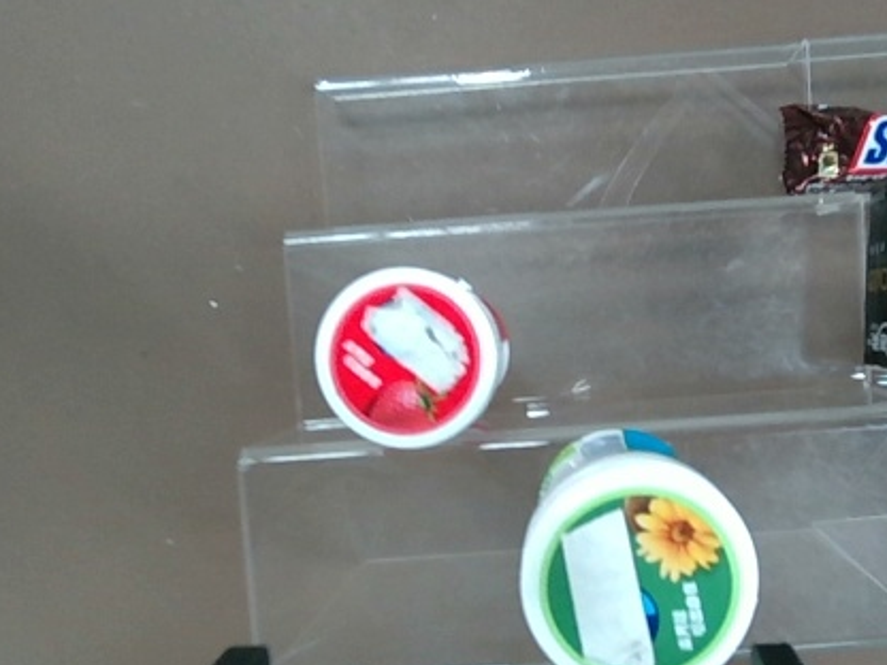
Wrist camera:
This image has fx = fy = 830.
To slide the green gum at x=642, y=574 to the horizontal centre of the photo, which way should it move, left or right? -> left
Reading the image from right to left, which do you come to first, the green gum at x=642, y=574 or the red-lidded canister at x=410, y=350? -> the green gum
